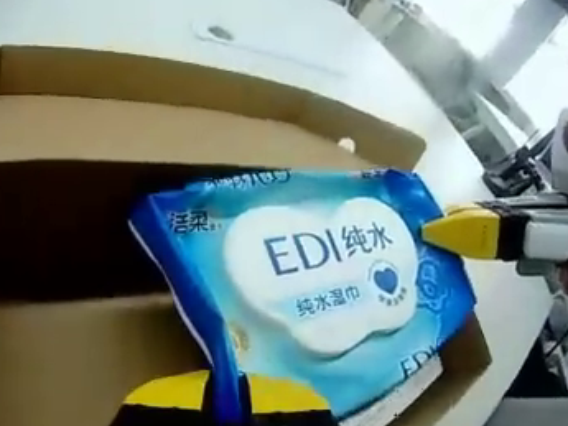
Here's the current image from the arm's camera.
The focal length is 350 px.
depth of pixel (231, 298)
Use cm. The depth is 12.5 centimetres.
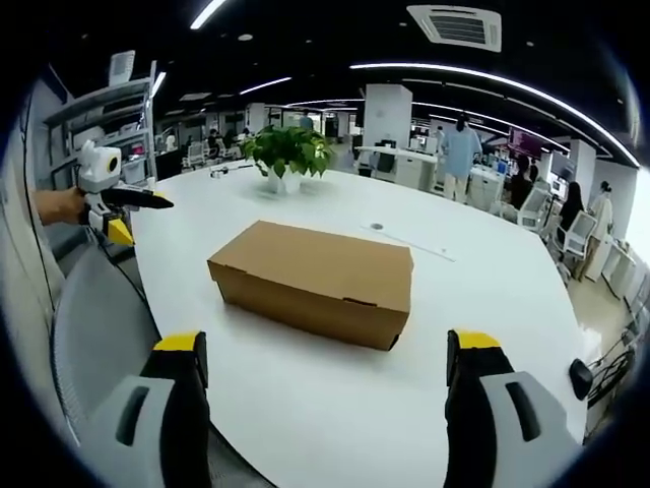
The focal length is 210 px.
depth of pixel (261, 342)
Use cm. The depth is 27.9 centimetres.
